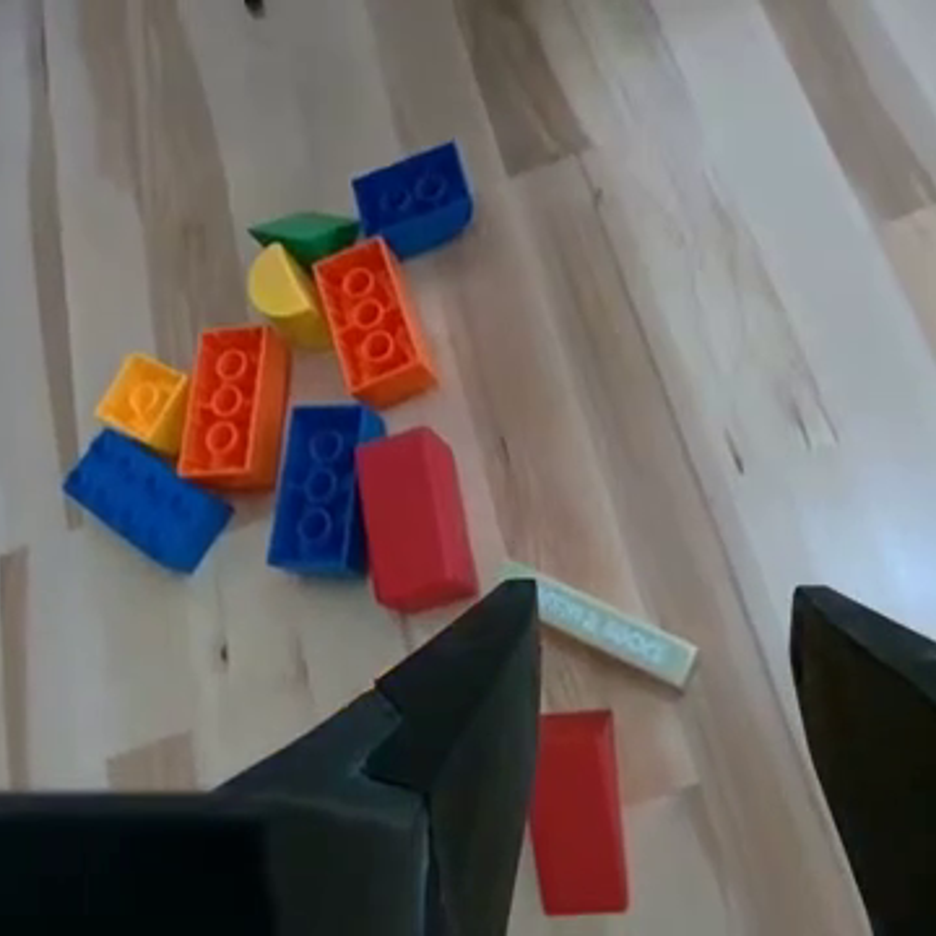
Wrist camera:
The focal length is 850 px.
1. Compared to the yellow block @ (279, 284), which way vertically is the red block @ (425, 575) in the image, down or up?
down
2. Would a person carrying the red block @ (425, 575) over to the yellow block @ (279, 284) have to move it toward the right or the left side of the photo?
left
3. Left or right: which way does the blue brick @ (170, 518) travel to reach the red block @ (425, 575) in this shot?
right
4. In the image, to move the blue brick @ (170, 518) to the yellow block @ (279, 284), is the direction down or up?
up
